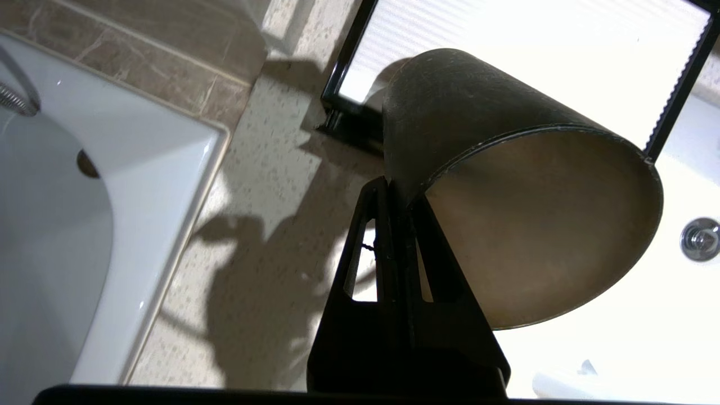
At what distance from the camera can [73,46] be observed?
0.54 m

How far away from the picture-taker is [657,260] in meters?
0.44

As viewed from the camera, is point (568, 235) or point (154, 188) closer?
point (568, 235)

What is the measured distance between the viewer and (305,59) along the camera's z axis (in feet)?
0.95

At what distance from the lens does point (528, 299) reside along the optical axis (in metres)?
0.15

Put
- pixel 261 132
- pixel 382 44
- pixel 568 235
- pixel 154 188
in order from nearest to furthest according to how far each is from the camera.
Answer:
pixel 568 235, pixel 382 44, pixel 261 132, pixel 154 188

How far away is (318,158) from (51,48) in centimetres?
52.5

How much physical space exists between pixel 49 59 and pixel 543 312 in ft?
2.19

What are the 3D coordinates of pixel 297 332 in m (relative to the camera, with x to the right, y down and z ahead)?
(-0.054, 0.108, 0.309)

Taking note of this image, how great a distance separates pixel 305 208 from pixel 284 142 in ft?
0.18

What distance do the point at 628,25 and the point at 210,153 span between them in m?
0.49

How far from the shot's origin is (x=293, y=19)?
0.26 m

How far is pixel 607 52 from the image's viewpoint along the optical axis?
0.799 ft

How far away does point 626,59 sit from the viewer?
245 mm

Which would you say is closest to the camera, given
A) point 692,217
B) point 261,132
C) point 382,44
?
point 382,44

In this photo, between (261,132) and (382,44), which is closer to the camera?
(382,44)

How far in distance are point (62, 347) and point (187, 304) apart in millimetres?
426

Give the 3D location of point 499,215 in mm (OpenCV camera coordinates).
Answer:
(64, 4, 167)

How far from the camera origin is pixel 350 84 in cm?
22.9

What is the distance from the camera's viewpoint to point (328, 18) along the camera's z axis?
11.36 inches

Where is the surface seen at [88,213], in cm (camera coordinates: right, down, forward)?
(-40.5, 1.1, 53.3)

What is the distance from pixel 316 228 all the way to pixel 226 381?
0.15 meters

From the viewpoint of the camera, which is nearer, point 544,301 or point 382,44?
point 544,301
